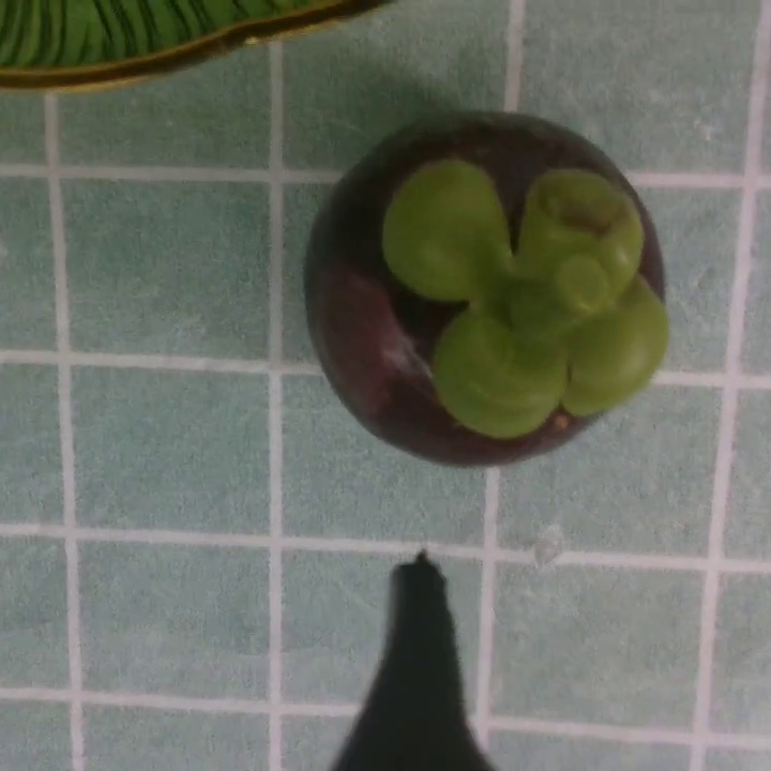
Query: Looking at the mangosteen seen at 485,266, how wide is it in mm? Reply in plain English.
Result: About 60 mm across.
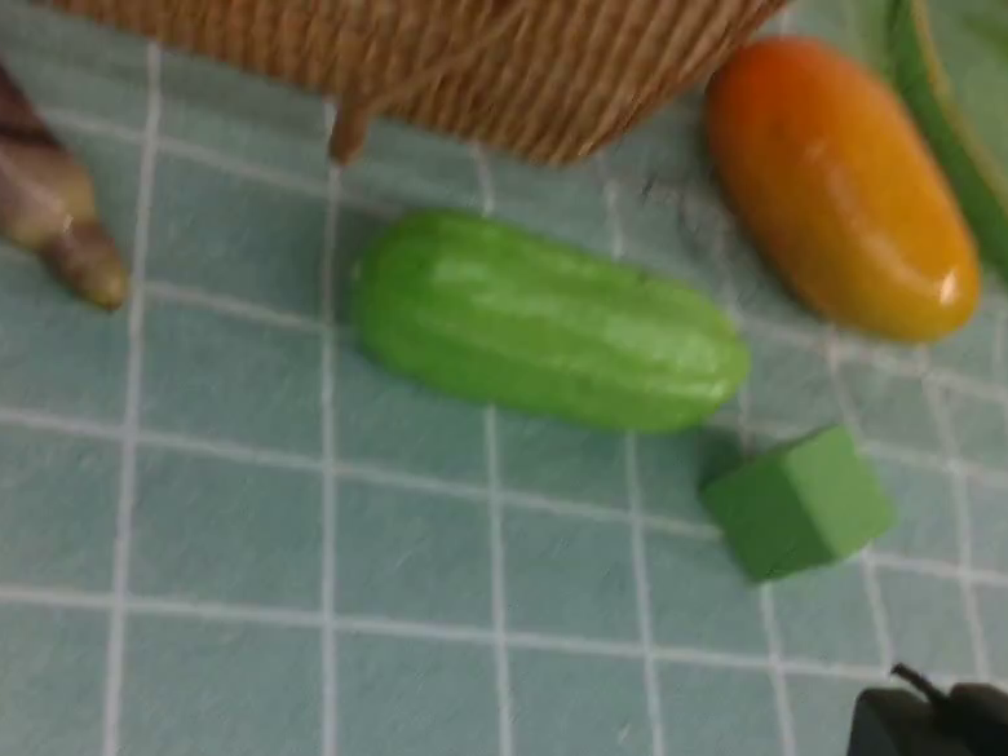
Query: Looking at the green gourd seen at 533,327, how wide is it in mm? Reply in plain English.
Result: About 45 mm across.
